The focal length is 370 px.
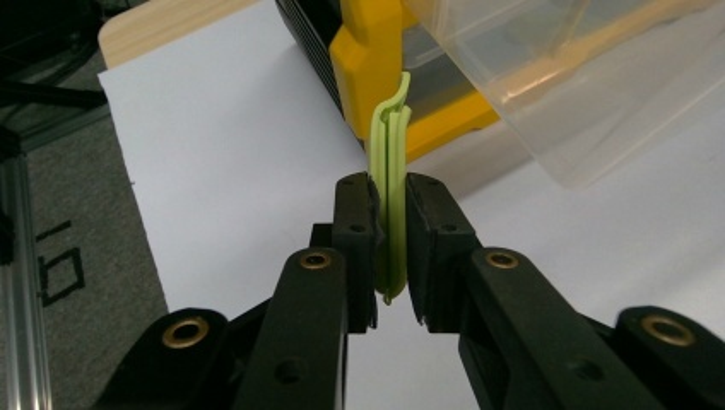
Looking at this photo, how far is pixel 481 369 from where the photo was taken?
0.236ft

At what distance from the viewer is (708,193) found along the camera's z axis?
0.221 m

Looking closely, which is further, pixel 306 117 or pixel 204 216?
pixel 306 117

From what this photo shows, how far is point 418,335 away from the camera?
206 mm

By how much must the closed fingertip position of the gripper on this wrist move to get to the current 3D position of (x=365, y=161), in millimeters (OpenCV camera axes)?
(-8, -32, 140)

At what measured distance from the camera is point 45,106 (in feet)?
3.760

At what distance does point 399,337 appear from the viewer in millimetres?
207

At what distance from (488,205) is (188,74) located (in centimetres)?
25.2

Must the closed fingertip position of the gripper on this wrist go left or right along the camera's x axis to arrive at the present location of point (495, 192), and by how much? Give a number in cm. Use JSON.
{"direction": "right", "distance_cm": 7.4}

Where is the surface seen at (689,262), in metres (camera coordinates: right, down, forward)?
(0.184, 0.032, 0.207)

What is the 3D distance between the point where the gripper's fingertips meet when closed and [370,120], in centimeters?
7.7

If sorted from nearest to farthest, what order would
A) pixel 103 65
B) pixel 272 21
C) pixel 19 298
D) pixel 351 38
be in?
pixel 351 38, pixel 272 21, pixel 19 298, pixel 103 65

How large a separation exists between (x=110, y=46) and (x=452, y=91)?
33.0 centimetres

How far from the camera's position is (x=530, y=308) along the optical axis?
0.201 ft

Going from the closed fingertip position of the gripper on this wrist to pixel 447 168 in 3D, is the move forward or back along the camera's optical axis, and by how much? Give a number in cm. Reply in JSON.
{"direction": "forward", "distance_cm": 13.2}

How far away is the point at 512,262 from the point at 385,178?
3.9cm

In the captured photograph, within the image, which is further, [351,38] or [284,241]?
[284,241]

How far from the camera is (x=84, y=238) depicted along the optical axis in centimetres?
96.7

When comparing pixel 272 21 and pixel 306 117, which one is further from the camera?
pixel 272 21

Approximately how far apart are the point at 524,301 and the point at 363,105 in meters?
0.121

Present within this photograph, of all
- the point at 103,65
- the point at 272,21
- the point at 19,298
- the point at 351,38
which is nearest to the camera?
the point at 351,38

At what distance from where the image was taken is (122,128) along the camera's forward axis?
283 mm

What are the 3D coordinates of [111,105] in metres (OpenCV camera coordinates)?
(-0.200, -0.080, 0.294)

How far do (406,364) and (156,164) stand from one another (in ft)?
0.714

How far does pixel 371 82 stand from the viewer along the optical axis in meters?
0.155

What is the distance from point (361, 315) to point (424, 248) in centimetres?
2.1

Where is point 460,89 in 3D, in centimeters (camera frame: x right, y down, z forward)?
(5.9, -7.0, 22.4)
